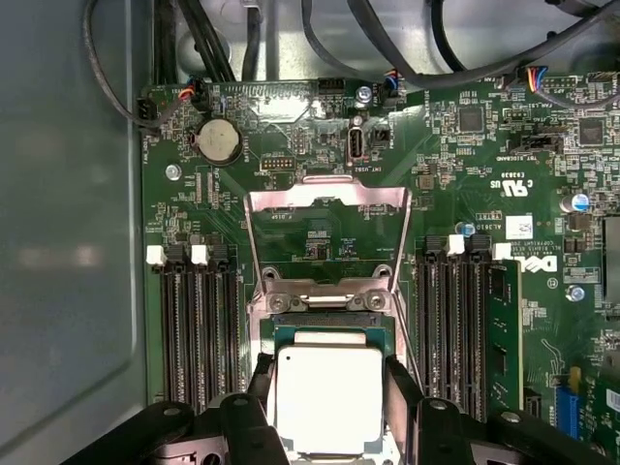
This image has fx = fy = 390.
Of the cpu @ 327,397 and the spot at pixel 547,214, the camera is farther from the spot at pixel 547,214.
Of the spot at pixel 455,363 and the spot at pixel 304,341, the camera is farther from the spot at pixel 455,363.
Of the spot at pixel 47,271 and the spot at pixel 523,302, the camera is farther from the spot at pixel 523,302.
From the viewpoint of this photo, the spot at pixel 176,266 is 18 cm away.
